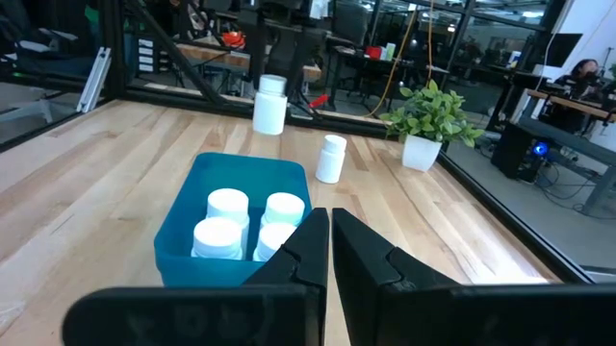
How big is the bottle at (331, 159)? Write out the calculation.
Physical span ≈ 7.6 cm
Edge pixels: (326, 183), (336, 136)
Apparent span = √((336 − 326)² + (183 − 136)²) = 48 px
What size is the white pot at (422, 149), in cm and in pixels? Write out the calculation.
Physical span ≈ 6.0 cm
Edge pixels: (403, 150), (435, 158)
Apparent span = √((435 − 403)² + (158 − 150)²) = 33 px
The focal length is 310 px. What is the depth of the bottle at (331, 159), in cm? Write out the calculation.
Depth = focal length × physical span / apparent span = 310 × 7.6 / 48 = 49.1 cm
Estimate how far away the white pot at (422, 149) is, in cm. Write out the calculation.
Depth = focal length × physical span / apparent span = 310 × 6.0 / 33 = 56.4 cm
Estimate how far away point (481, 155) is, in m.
3.621
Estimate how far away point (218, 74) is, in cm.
161.9
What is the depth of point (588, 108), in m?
2.558
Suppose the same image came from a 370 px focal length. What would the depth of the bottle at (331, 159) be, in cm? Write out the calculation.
Depth = focal length × physical span / apparent span = 370 × 7.6 / 48 = 58.6 cm
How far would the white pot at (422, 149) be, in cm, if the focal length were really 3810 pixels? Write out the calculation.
Depth = focal length × physical span / apparent span = 3810 × 6.0 / 33 = 692.7 cm
